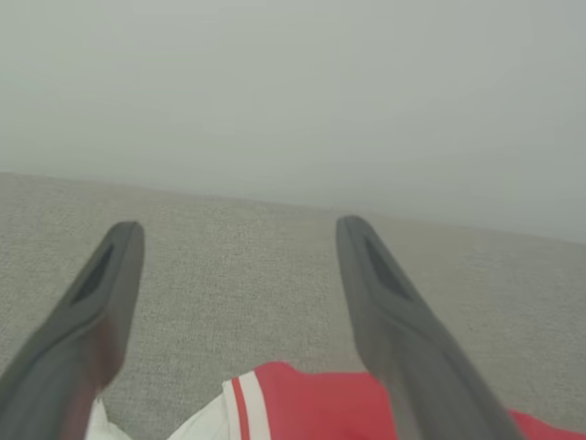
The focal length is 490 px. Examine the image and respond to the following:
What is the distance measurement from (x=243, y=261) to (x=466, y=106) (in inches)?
14.37

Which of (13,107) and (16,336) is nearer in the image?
(16,336)

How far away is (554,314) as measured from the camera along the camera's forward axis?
36.5cm

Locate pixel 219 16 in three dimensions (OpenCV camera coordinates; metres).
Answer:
(-0.081, -0.223, 0.518)

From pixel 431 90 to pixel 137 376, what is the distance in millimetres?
459

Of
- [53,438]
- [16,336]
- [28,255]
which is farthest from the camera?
[28,255]

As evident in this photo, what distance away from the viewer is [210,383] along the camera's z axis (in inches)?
10.43

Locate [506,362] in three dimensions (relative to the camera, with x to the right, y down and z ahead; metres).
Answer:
(0.132, 0.089, 0.313)

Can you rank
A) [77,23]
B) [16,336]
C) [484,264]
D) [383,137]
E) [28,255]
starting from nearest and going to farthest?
[16,336], [28,255], [484,264], [77,23], [383,137]

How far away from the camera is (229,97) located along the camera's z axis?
56.5cm

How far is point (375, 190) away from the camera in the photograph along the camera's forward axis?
636 mm

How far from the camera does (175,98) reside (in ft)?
1.85

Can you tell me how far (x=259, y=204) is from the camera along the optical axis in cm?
45.1

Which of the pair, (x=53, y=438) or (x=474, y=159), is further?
(x=474, y=159)

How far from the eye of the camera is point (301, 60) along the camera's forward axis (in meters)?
0.55

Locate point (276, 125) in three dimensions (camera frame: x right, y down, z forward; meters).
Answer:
(-0.022, -0.114, 0.586)

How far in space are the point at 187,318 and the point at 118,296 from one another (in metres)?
0.23

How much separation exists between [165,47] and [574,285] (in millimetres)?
464

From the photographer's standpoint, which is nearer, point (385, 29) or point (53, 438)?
point (53, 438)

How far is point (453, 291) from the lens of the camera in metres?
0.37

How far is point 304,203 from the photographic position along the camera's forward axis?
0.64 m

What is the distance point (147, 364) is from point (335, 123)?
397 mm

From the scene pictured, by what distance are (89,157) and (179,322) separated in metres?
0.38
